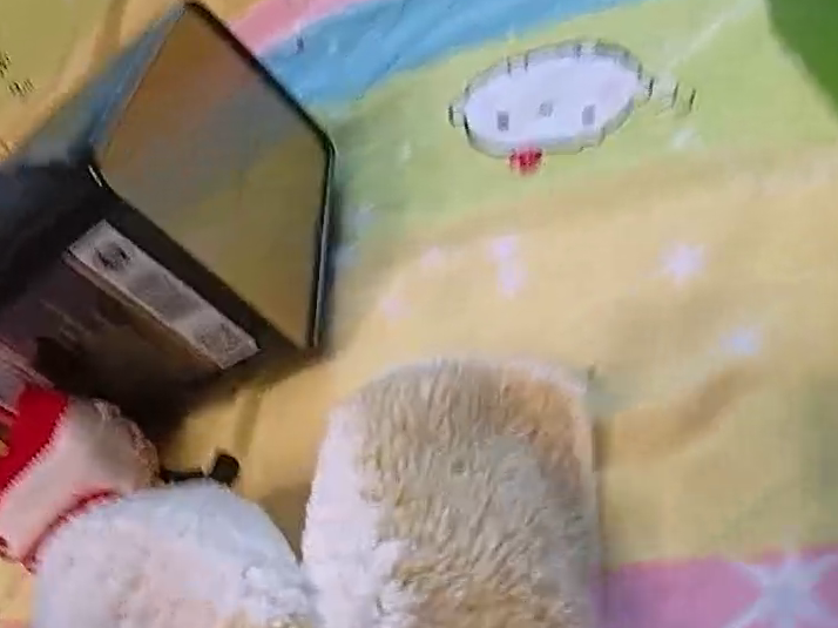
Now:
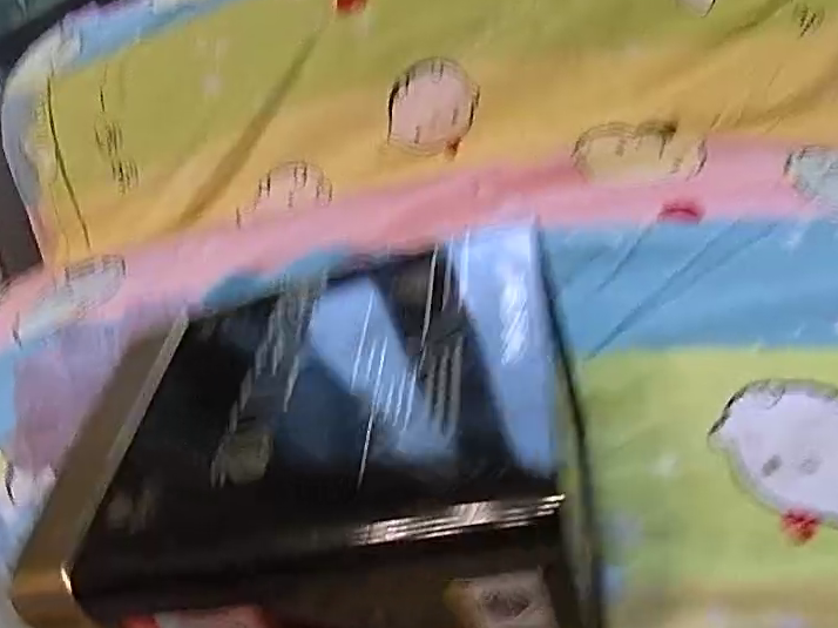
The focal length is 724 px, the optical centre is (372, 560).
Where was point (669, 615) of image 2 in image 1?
[391, 267]
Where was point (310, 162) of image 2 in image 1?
hidden
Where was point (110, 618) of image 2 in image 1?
out of view
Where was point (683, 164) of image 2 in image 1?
out of view
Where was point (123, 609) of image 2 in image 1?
out of view
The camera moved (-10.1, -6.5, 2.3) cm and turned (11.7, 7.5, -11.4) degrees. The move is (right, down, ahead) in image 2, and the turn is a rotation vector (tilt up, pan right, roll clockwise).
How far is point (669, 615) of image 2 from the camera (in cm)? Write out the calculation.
Match in image 1: (391, 267)
Lens distortion: too large to triangulate
Depth ≈ 20.8 cm
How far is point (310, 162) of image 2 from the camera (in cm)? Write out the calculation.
Match in image 1: hidden, so can't triangulate
Depth ≈ 49.9 cm
